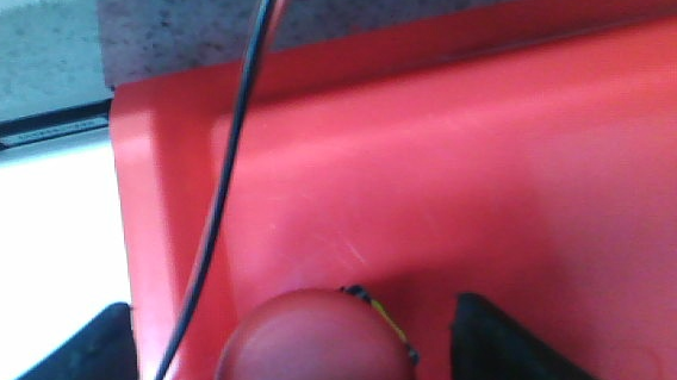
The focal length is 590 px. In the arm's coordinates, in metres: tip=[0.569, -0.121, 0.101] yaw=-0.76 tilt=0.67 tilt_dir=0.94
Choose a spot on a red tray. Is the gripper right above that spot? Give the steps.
Red tray: pixel (508, 175)
Spot straight below the gripper: (306, 343)
Gap right in the image ≈ 0.060 m
Gap up in the image ≈ 0.054 m
Image right, in the arm's axes = (cos(yaw), sin(yaw)) = (cos(-0.76), sin(-0.76)) = (0.725, -0.689)
Image up, in the arm's axes = (-sin(yaw), cos(yaw)) = (0.689, 0.725)
Move = gap right · image right + gap up · image up = 0.060 · (0.725, -0.689) + 0.054 · (0.689, 0.725) = (0.081, -0.002) m
Goal = tip + move = (0.569, -0.121) + (0.081, -0.002) = (0.650, -0.123) m
Length of the move = √(0.081² + (-0.002)²) = 0.081 m
Lined up (within 0.02 m)? 0.081 ≥ 0.02, so no
